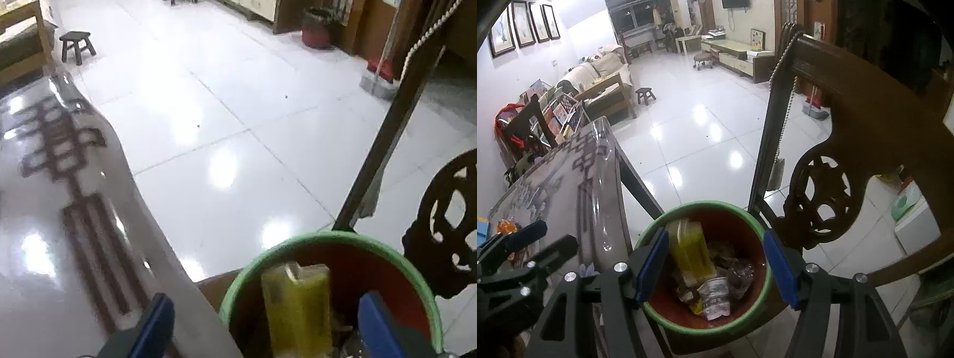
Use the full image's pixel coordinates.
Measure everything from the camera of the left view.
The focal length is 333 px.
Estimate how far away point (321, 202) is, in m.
1.30
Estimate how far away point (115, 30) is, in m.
2.14
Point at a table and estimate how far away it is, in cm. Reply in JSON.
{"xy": [1, 251], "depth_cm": 23.5}
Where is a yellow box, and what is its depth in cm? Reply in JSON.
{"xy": [298, 311], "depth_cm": 33.7}
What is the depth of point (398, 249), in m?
1.19
